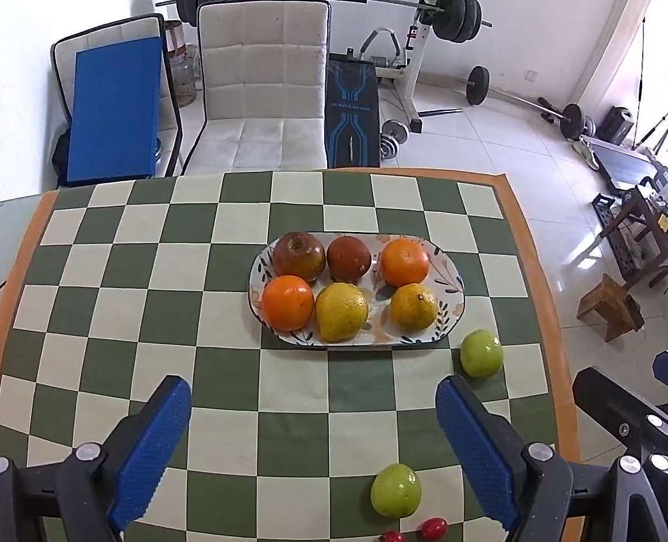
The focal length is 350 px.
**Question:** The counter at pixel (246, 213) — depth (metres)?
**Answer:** The counter at pixel (246, 213) sits about 0.497 m away.

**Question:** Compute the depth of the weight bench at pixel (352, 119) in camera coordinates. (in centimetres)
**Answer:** Its depth is about 152.9 cm.

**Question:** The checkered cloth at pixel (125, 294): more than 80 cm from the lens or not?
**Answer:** No.

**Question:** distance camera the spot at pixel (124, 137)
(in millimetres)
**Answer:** The camera is 822 mm from the spot at pixel (124, 137).

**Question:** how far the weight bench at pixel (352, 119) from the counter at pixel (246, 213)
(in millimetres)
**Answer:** roughly 1224 mm

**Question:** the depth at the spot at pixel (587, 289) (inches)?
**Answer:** It's roughly 55.7 in from the lens.

